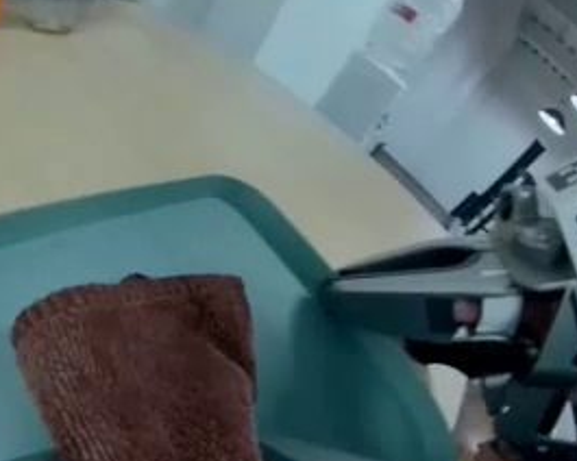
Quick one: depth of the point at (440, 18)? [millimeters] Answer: 1353 millimeters
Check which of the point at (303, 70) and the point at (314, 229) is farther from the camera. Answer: the point at (303, 70)
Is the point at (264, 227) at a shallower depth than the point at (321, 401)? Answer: no
